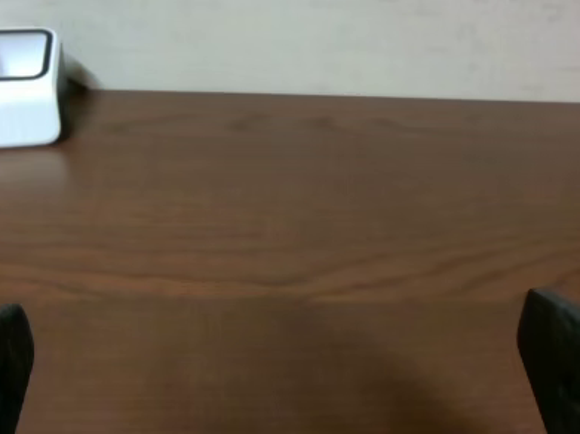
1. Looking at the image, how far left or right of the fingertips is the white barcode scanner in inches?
9.5 to the left
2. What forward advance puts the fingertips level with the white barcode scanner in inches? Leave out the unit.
14.5
